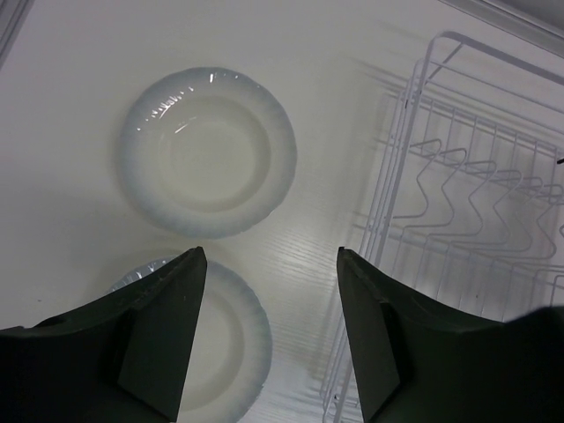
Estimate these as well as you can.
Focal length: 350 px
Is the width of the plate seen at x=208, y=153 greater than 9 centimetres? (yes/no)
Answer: Yes
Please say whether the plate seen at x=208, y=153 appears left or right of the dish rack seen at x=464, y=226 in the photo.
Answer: left
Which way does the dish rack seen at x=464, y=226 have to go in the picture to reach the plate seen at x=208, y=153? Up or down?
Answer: up
